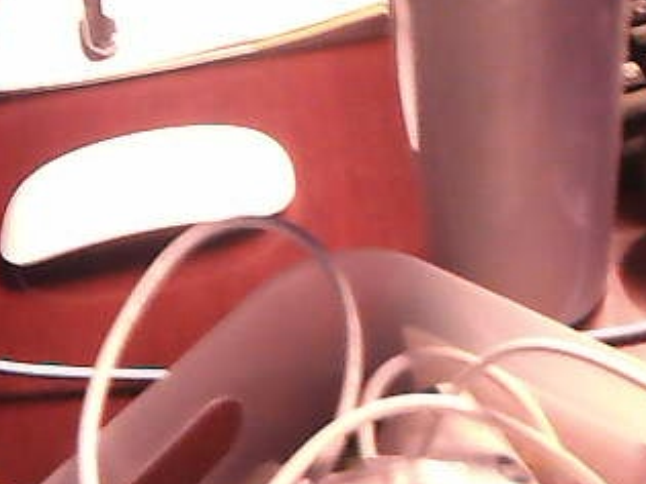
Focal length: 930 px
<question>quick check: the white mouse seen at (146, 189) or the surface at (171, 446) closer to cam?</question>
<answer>The surface at (171, 446) is closer to the camera.</answer>
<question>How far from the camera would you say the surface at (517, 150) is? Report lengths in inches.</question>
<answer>That's 10.1 inches.</answer>
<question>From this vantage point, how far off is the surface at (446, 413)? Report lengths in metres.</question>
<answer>The surface at (446, 413) sits about 0.214 metres away.</answer>
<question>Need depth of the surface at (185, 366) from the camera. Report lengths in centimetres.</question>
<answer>Looks like 22.1 centimetres.</answer>
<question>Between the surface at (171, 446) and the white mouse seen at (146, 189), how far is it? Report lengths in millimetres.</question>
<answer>Roughly 183 millimetres.</answer>
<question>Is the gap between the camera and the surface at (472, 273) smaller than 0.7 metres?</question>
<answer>yes</answer>
